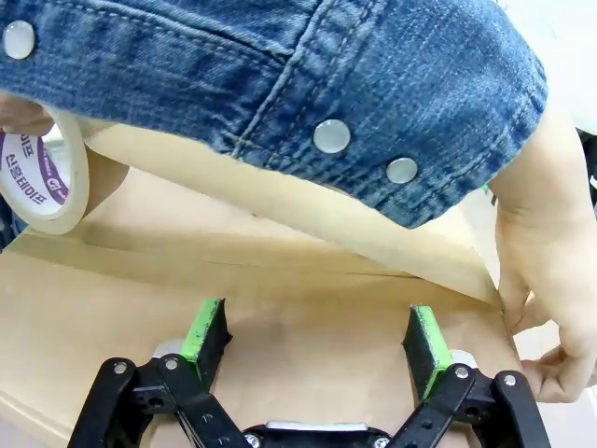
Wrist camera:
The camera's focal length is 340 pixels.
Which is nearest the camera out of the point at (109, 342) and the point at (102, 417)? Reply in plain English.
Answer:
The nearer one is the point at (102, 417).
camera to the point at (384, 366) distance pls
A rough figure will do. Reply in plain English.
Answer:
It's roughly 128 millimeters from the lens.
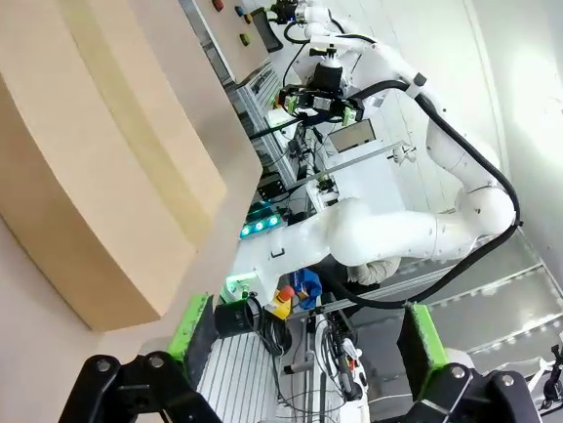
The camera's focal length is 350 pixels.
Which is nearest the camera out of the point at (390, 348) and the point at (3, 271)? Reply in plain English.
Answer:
The nearer one is the point at (3, 271).
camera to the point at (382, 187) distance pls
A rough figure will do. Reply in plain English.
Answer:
It's roughly 2003 millimeters from the lens.
